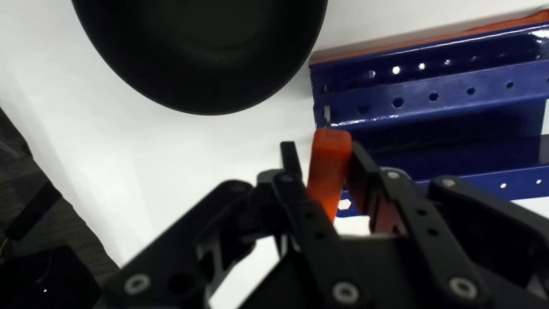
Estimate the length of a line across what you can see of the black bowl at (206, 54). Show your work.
True size ≈ 16.1 cm
Edges: (102, 57), (306, 57)
Apparent size = 306 − 102 = 204 px
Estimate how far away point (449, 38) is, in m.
0.258
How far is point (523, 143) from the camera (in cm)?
26.9
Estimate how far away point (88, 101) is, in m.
0.337
